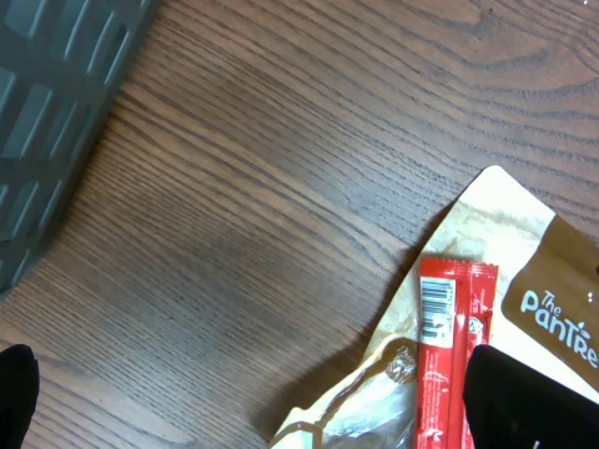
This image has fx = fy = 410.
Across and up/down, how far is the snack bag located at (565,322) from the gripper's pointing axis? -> right: 15.8 centimeters, then down: 5.7 centimeters
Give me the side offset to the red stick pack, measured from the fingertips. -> right: 10.3 centimeters
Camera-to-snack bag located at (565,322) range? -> 19.7 centimeters
